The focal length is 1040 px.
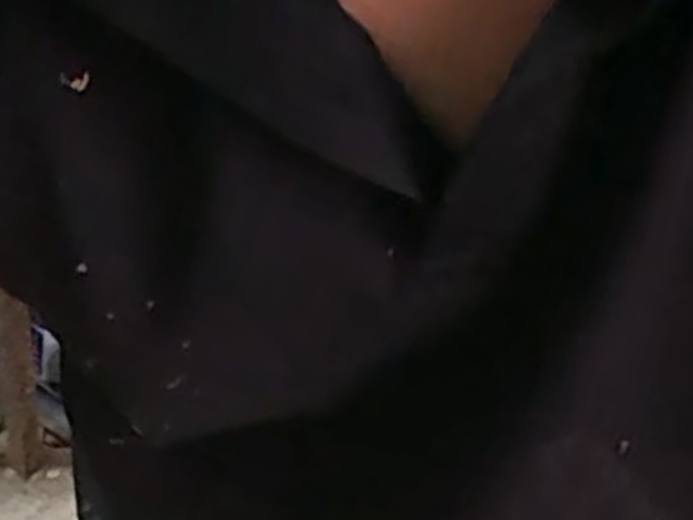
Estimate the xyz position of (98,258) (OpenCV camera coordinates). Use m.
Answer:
(-0.065, 0.000, 0.268)

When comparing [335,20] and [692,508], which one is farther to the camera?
[692,508]

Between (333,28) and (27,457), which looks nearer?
(333,28)

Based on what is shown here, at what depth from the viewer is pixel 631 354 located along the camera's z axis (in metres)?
0.253

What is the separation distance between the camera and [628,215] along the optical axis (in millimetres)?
231

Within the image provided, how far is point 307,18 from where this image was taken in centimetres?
21.9

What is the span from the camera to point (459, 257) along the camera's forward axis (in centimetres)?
24.8

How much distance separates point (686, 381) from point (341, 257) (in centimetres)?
8.9

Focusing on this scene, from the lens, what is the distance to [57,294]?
0.284m

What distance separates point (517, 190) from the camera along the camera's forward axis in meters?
0.235

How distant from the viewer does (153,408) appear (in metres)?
0.322

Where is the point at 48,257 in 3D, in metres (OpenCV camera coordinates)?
(-0.080, -0.001, 0.274)

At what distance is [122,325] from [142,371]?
2.3 cm

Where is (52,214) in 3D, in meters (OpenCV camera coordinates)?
(-0.076, -0.012, 0.264)

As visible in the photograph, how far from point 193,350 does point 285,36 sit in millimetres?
102

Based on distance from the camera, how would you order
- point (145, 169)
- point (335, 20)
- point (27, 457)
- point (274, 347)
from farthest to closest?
point (27, 457) → point (274, 347) → point (145, 169) → point (335, 20)

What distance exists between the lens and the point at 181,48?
216mm

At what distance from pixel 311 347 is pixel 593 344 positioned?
72mm

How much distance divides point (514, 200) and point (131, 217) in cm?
9.4

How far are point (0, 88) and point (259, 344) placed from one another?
0.095 metres

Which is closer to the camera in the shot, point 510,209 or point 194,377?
point 510,209

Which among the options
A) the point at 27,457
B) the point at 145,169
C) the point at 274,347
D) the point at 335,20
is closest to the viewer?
the point at 335,20

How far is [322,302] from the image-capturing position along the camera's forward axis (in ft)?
0.869
